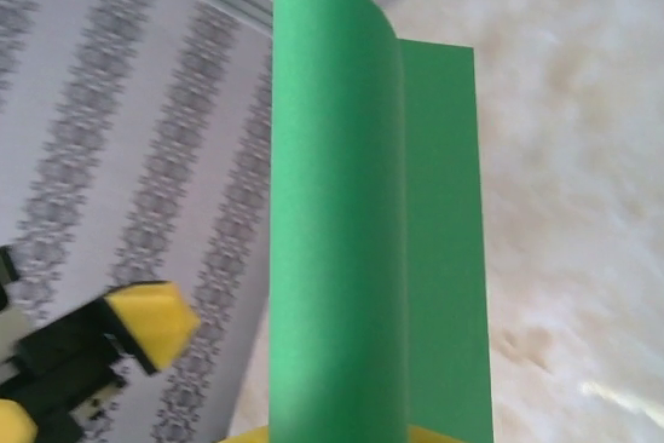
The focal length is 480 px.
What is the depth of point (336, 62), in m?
0.068
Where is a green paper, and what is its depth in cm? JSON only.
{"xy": [338, 297], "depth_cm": 6.3}
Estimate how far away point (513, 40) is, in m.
0.435
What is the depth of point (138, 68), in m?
0.717
